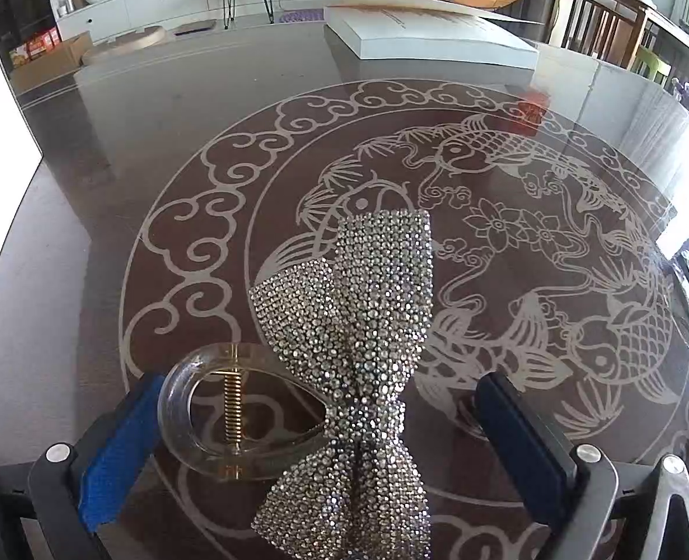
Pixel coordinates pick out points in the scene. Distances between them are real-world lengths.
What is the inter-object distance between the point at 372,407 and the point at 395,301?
0.03 meters

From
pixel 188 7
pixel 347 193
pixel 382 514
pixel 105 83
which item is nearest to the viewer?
pixel 382 514

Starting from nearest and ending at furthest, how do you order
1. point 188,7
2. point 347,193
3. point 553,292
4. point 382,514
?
point 382,514
point 553,292
point 347,193
point 188,7

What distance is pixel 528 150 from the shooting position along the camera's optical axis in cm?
20.3

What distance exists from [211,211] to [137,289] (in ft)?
0.16

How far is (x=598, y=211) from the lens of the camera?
0.574ft

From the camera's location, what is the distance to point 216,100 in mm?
217

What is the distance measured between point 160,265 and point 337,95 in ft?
0.54

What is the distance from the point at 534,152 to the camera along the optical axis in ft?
0.66

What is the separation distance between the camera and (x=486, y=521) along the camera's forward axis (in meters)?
0.09

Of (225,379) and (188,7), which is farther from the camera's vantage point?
(188,7)

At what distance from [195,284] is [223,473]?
7.3 cm

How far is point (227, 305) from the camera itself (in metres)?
0.13

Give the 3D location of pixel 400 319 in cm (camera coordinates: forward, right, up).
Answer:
(8.4, 1.3, -0.9)

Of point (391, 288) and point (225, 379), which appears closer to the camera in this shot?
point (391, 288)

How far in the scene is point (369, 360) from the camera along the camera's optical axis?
0.08 m

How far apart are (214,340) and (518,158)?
7.72 inches

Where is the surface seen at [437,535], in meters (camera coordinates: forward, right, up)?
(0.086, 0.029, -0.076)

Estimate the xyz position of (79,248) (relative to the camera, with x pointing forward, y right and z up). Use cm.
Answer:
(14.0, -12.7, 1.5)

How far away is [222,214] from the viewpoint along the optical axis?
15.4 centimetres

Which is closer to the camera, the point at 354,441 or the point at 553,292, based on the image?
the point at 354,441

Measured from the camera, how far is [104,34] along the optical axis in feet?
6.27

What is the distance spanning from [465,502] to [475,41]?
35.9 cm
